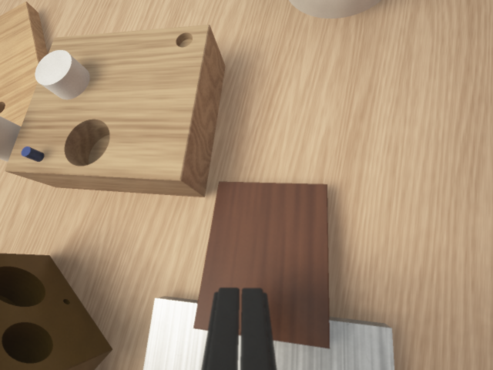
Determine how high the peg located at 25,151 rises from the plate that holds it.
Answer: about 0.008 metres
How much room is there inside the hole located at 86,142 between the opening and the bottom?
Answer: about 0.019 metres
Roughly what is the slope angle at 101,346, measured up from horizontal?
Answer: about 90 degrees
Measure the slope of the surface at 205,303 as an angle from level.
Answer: about 9 degrees
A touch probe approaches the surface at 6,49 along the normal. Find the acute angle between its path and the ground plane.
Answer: about 90 degrees
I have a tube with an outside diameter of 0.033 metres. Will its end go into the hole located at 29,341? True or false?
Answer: false
